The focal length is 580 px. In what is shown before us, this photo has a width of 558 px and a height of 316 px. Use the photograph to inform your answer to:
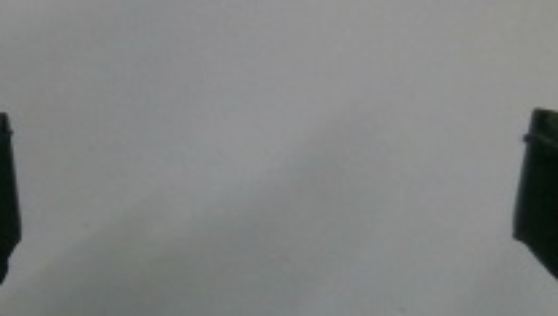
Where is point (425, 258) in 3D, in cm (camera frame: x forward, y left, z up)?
(14.2, -3.3, -2.3)

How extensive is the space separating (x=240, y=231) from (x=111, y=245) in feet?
0.10

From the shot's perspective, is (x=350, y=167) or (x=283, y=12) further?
(x=283, y=12)

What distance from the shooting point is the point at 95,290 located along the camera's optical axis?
12.4 cm

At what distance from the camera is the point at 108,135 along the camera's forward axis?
143mm

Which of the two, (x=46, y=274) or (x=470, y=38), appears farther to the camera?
(x=470, y=38)

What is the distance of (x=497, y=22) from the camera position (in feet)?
0.60

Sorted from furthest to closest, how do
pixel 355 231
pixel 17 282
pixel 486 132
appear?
1. pixel 486 132
2. pixel 355 231
3. pixel 17 282

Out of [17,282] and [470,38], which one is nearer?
[17,282]

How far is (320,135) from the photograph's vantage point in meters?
0.15

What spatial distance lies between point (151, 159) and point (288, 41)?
5.4cm

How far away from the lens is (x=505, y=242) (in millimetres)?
148

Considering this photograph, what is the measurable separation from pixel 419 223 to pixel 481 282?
18 mm

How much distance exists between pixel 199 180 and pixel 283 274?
0.097 feet

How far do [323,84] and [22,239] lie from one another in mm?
87

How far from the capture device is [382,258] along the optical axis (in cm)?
14.1

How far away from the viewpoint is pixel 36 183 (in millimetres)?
133

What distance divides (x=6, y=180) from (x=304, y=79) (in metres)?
0.10

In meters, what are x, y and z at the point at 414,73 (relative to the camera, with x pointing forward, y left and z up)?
(0.169, -0.038, 0.024)

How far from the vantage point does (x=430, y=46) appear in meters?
0.17

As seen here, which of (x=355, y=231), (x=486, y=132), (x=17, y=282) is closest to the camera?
(x=17, y=282)

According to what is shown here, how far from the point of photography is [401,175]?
0.500 feet

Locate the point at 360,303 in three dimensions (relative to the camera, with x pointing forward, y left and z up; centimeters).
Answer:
(13.4, -1.7, -3.2)
